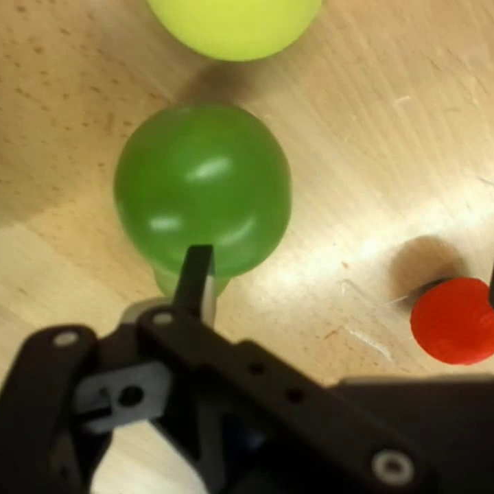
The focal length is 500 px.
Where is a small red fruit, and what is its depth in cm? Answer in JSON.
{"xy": [455, 321], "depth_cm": 23.9}
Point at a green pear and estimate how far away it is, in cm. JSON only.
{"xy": [201, 185], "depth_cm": 15.8}
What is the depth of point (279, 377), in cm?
8.5
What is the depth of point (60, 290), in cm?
24.1
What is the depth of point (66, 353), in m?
0.098
